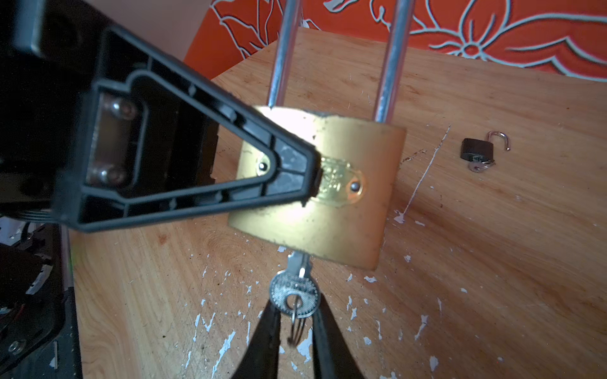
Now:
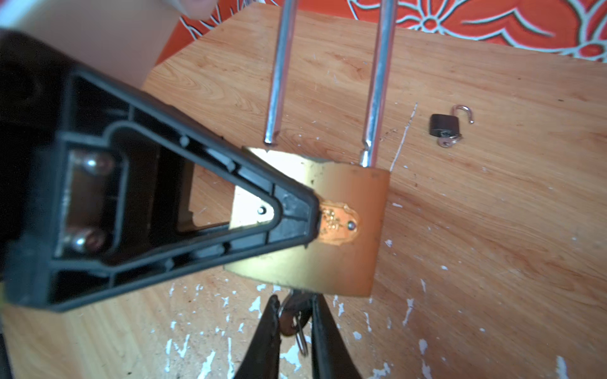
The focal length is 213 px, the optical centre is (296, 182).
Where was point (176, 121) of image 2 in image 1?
moved
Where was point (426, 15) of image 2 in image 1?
[467, 41]
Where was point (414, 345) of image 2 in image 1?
[424, 361]
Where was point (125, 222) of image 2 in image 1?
moved
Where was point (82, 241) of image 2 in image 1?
moved
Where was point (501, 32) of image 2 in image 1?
[550, 60]
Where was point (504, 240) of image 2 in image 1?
[534, 272]
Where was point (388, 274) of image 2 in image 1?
[404, 288]
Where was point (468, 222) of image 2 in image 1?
[495, 248]
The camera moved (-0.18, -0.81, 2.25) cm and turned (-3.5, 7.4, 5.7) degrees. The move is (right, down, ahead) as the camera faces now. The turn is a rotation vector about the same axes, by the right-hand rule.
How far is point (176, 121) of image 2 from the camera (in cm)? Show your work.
In image 1: it moved, so can't triangulate
Depth ≈ 6.4 cm
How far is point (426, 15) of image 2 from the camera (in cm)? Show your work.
In image 1: (467, 41)
Lens distortion: small, but non-square pixels can throw off triangulation
Depth ≈ 41.6 cm
